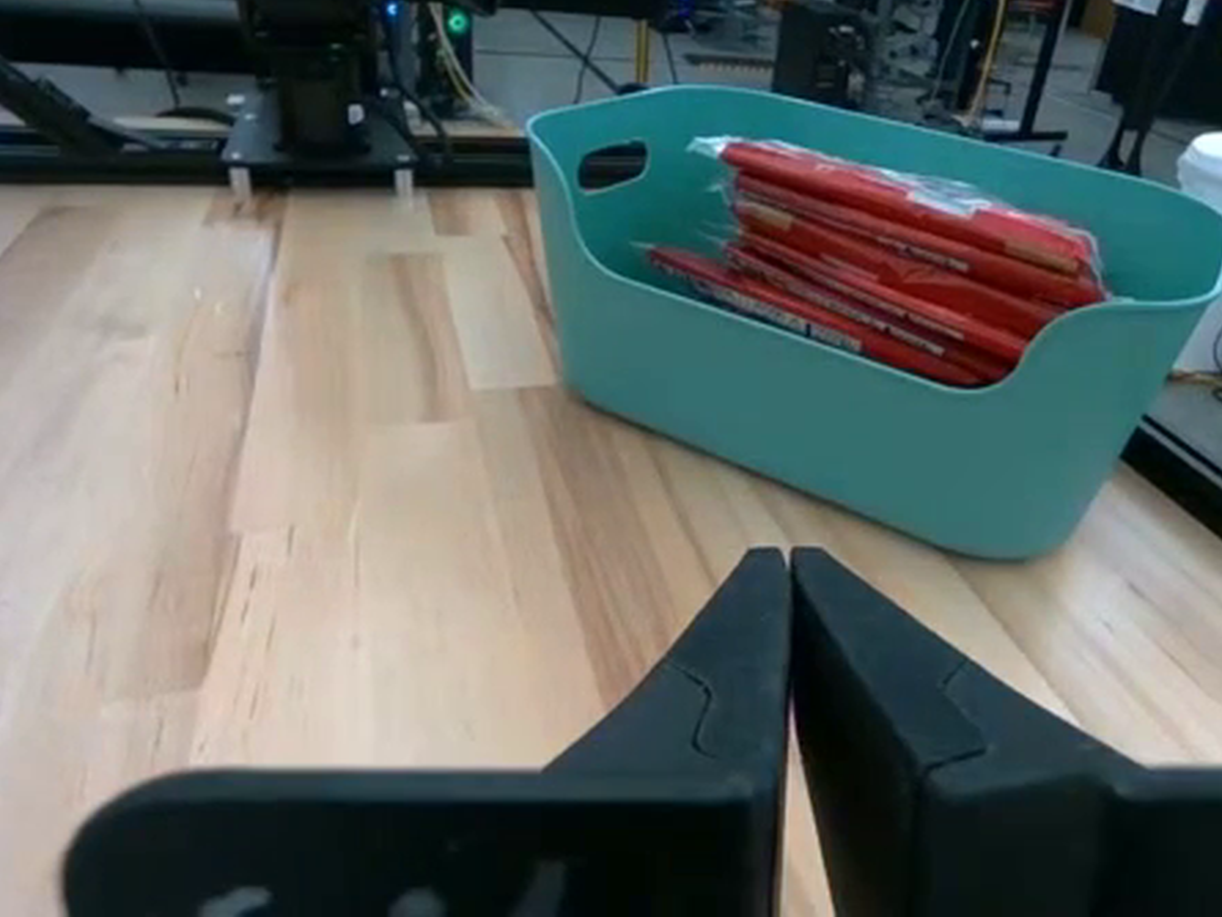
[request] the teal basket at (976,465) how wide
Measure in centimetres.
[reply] about 23.4 cm
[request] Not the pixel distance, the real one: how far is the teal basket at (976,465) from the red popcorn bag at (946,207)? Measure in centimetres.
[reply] about 10.8 cm
